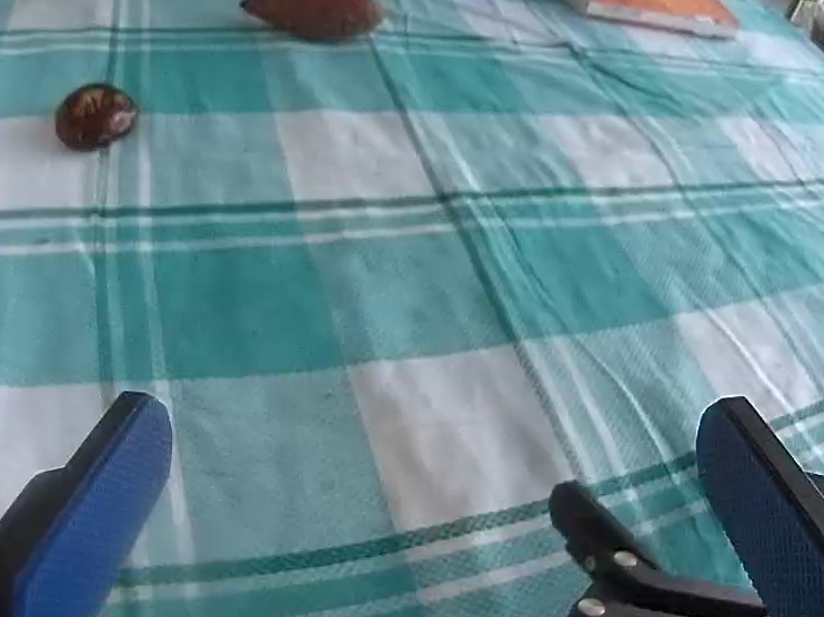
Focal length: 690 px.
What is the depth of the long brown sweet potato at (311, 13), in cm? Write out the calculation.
Real span ≈ 9.4 cm
Endpoints: (248, 13), (383, 13)
Apparent span = 383 - 248 = 135 px
Distance from the camera = focal length · real span / apparent span = 690 · 9.4 / 135 = 48.0 cm
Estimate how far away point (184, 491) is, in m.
0.222
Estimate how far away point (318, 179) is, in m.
0.360
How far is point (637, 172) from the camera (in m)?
0.440
